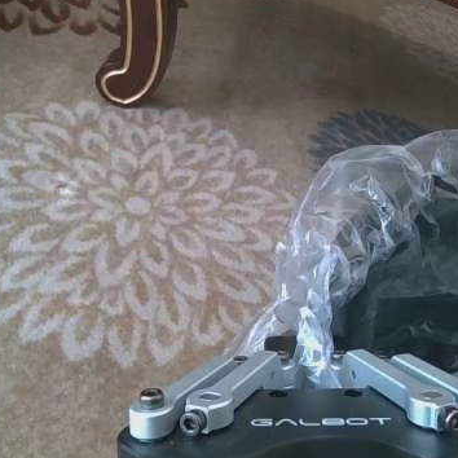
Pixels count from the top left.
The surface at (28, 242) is 0 cm above the floor.
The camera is 50 cm above the floor.
